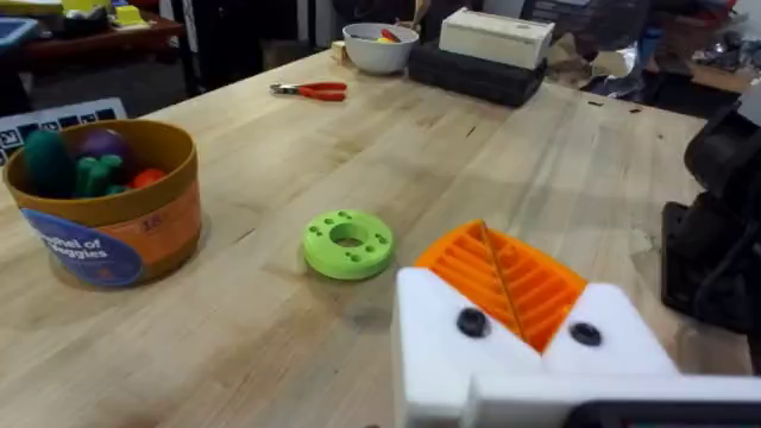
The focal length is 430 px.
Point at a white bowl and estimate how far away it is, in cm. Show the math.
Position in the image: (378, 58)
Edges: (346, 48), (410, 48)
Apparent size = 410 - 346 = 64 px
Physical size: about 12.4 cm
Depth = focal length * physical size / apparent size = 430 * 12.4 / 64 = 83.3 cm
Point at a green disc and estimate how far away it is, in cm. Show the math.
Position in the image: (347, 235)
Edges: (303, 244), (392, 244)
Apparent size = 392 - 303 = 89 px
Physical size: about 8.4 cm
Depth = focal length * physical size / apparent size = 430 * 8.4 / 89 = 40.6 cm
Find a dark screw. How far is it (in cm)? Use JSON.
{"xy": [473, 331], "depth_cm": 10.7}
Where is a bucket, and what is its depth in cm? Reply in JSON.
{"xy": [120, 238], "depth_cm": 33.5}
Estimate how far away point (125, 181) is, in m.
0.397
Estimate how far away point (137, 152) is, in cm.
42.3
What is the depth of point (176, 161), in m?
0.422
